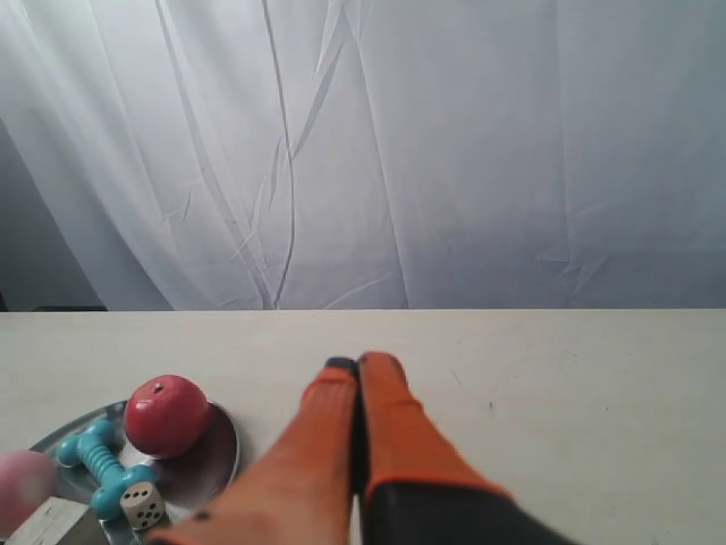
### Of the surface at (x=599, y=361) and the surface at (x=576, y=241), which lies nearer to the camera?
surface at (x=599, y=361)

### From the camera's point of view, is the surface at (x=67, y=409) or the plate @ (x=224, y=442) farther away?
surface at (x=67, y=409)

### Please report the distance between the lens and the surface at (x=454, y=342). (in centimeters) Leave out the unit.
66.6

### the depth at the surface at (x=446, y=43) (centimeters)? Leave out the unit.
73.2

